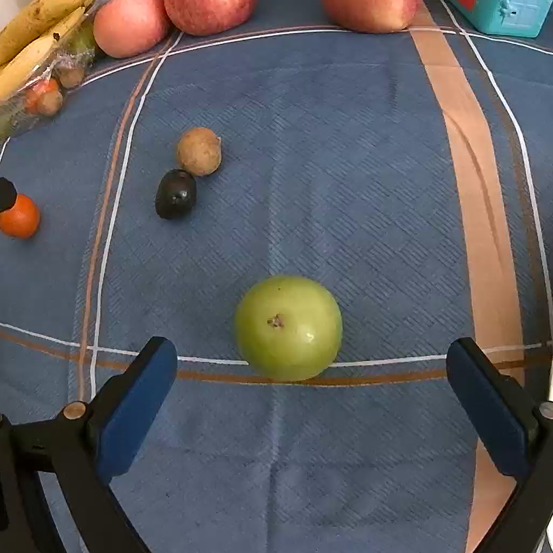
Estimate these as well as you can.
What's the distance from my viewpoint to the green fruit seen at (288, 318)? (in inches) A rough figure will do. 4 in
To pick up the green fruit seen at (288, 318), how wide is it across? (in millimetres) 36 mm
